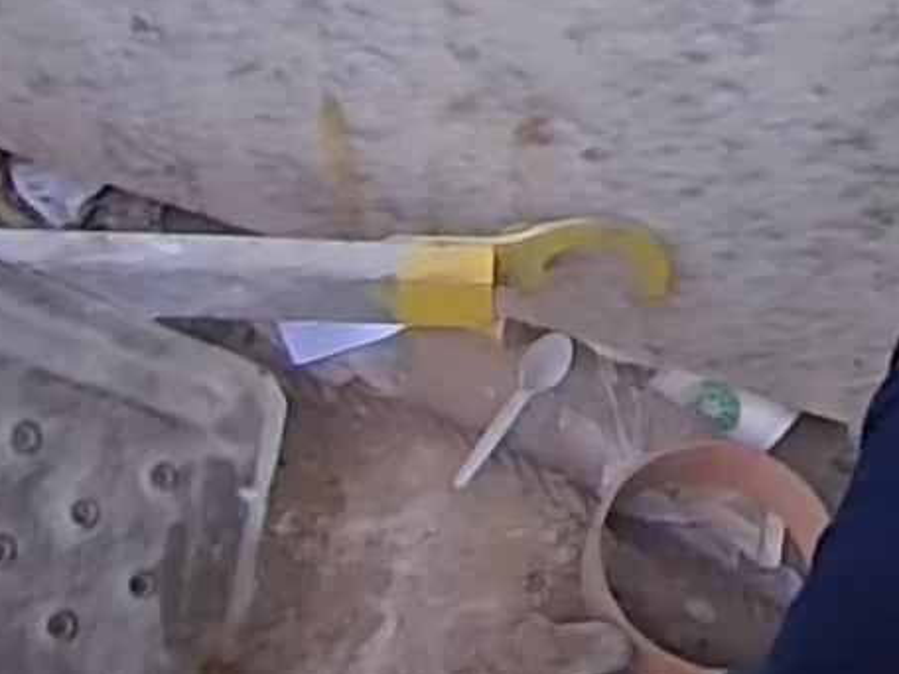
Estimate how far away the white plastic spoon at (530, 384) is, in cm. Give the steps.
Opposite edges: (553, 331), (464, 487)
Physical size across the view ≈ 12.8 cm
Apparent size = √((553 - 464)² + (487 - 331)²) = 180 px
Focal length ≈ 1350 px
Distance from the camera = focal length · physical size / apparent size = 1350 · 12.8 / 180 = 96.0 cm
